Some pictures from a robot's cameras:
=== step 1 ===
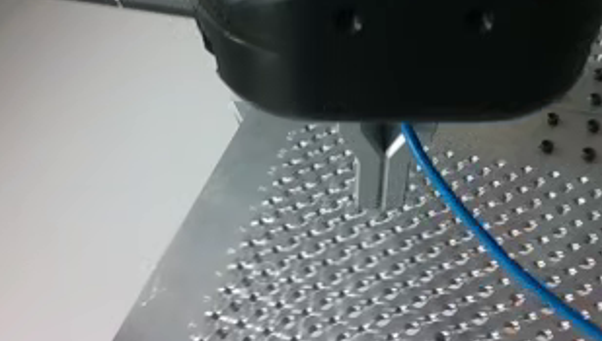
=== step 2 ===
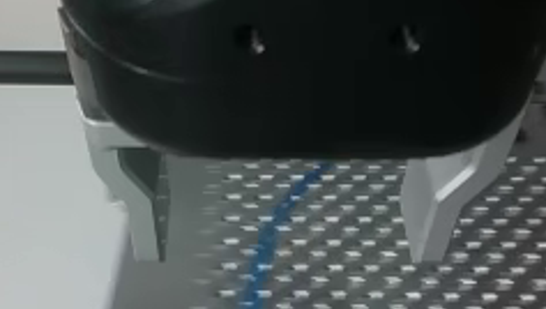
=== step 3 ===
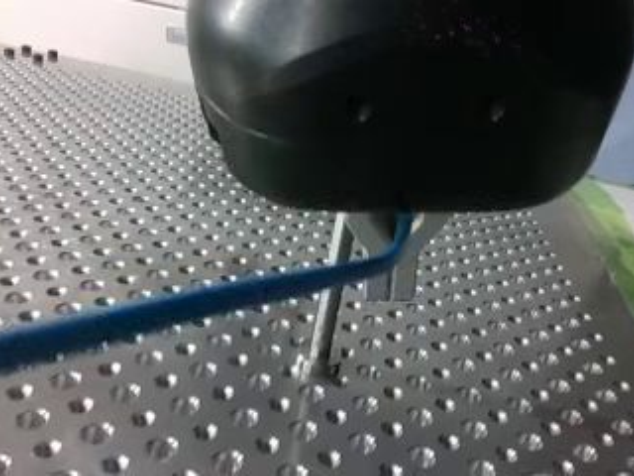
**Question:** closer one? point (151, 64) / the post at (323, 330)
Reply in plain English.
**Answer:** It's the post at (323, 330).

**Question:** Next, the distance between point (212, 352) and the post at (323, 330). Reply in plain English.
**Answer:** Close to 4.3 cm.

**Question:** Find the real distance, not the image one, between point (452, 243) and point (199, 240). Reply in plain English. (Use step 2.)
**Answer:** I'd say 14.7 cm.

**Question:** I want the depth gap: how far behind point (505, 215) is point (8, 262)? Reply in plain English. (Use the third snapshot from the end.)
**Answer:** Point (8, 262) is 94.4 cm farther back.

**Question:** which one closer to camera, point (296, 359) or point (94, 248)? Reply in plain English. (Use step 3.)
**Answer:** Pretty sure it's point (296, 359).

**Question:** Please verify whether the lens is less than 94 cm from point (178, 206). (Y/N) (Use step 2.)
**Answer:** Y

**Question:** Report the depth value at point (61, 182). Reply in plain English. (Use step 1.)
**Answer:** About 149.1 cm from the camera.

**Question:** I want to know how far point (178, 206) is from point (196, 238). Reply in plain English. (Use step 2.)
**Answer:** It comes to 3.1 cm.

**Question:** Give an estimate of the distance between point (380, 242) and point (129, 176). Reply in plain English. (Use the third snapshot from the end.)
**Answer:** About 114.9 cm apart.

